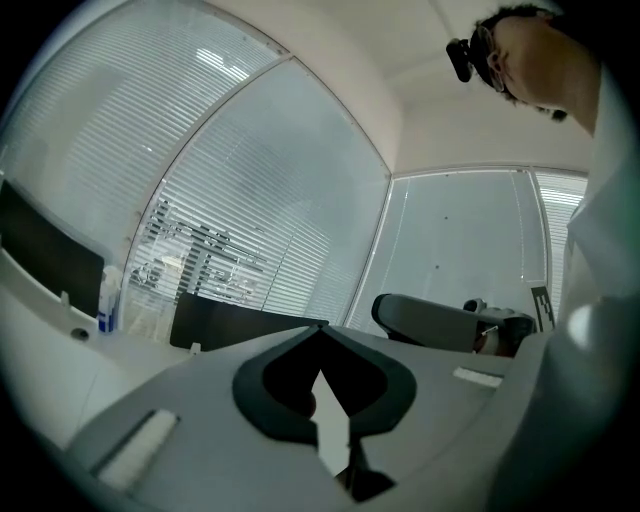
> Report the depth value at the spot at pixel (391,248).
A) 49cm
B) 71cm
C) 103cm
C
> Depth reading at the spot at pixel (438,240)?
A) 81cm
B) 155cm
A
> Give the depth of the spot at pixel (314,304) relative to the camera.
A) 42cm
B) 83cm
B
> i need the depth for the spot at pixel (234,266)
A) 55cm
B) 506cm
C) 115cm
D) 241cm
A
> Find the distance between the spot at pixel (214,236) and the camera.
A) 48cm
B) 112cm
C) 74cm
A
> What's the distance to the spot at pixel (204,138) from the camera position?
A) 8cm
B) 39cm
C) 4cm
D) 18cm
B
